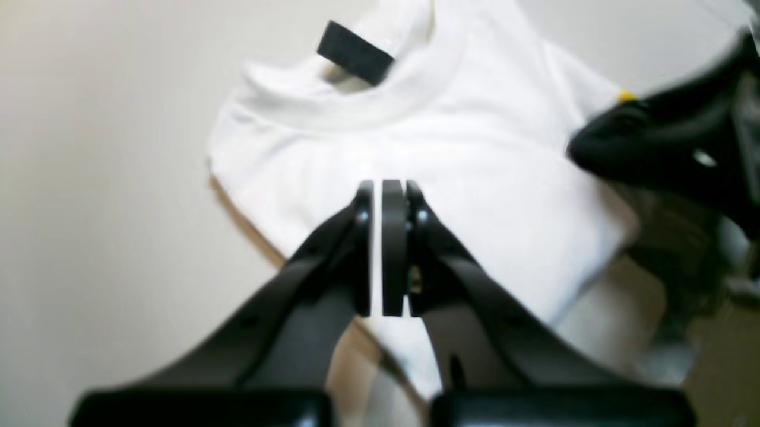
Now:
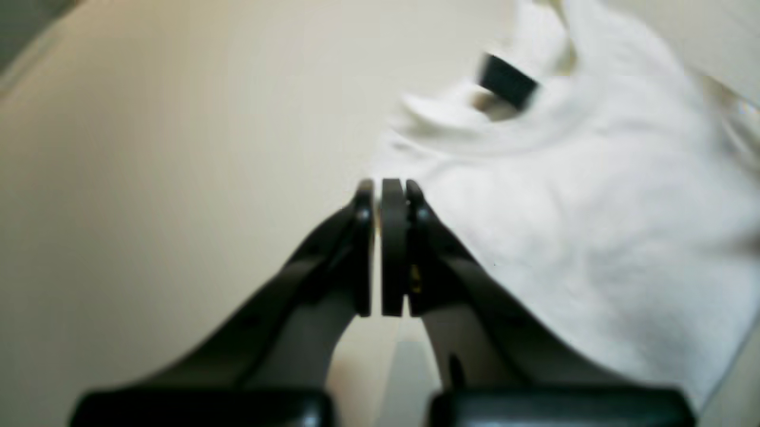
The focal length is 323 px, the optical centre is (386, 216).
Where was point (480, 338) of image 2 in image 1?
on the gripper
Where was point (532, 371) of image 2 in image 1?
on the gripper
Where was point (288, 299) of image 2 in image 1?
on the gripper
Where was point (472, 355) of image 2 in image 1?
on the gripper
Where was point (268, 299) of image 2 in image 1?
on the gripper
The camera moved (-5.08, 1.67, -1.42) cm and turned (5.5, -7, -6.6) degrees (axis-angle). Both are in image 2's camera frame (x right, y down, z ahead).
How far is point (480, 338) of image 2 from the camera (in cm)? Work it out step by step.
Match in image 1: it moves with the camera, so can't triangulate
Depth by eye ≈ 6.2 cm
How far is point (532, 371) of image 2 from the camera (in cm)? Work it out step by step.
Match in image 1: it moves with the camera, so can't triangulate
Depth by eye ≈ 5.1 cm
